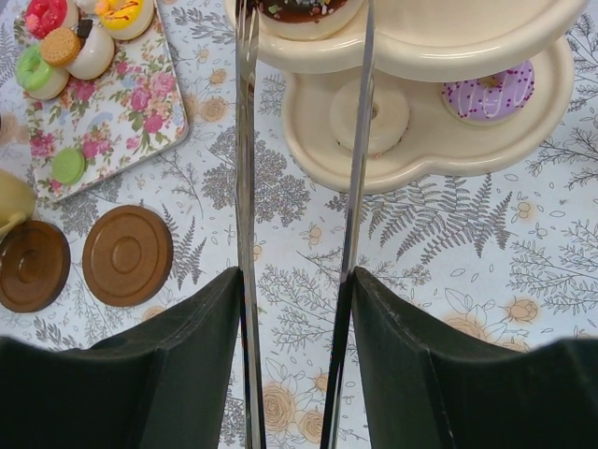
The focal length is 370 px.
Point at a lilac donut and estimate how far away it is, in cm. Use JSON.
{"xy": [487, 89], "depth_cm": 28.9}
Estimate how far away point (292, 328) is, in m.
0.339
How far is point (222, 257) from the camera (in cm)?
37.1
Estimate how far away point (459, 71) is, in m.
0.188
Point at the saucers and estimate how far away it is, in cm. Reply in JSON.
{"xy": [126, 254], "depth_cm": 39.5}
